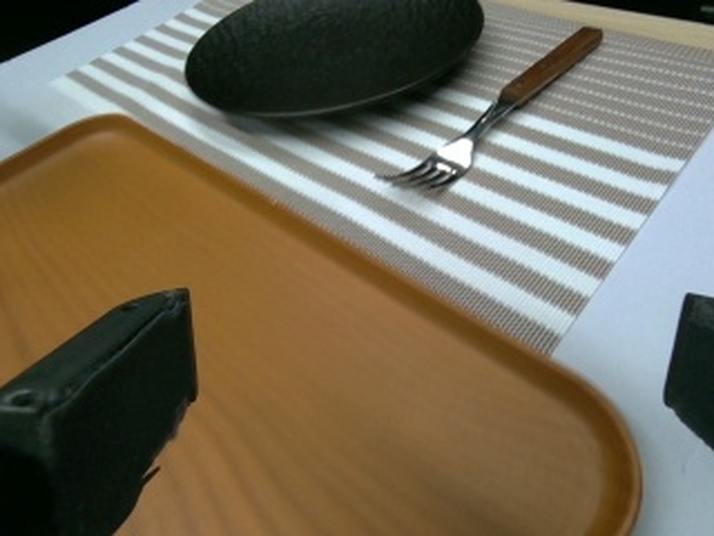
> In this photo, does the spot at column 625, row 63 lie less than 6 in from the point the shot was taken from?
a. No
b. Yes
a
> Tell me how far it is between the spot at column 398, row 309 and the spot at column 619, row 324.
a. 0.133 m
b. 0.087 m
b
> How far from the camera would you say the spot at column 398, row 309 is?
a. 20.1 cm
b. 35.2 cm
a
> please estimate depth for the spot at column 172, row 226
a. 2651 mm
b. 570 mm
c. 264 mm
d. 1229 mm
c
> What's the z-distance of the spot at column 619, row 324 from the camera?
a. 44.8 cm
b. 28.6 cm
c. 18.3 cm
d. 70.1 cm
c
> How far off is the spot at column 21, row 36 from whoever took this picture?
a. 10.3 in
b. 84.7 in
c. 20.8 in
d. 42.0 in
c
